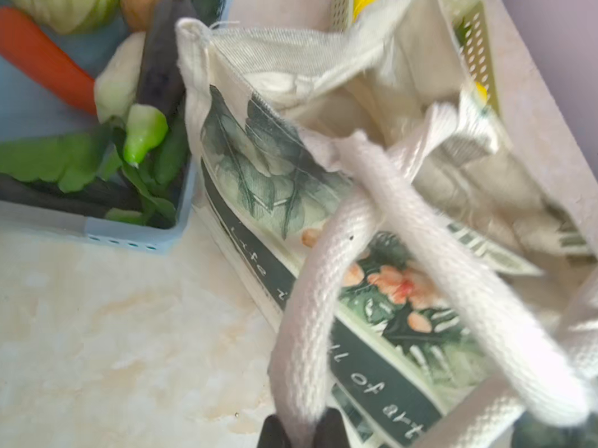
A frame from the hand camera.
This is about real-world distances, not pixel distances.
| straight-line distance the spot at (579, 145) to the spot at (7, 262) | 88cm |
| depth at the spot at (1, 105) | 33cm |
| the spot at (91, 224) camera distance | 25cm |
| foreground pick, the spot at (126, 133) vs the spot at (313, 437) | The spot at (313, 437) |
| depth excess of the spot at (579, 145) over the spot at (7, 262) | 41cm |
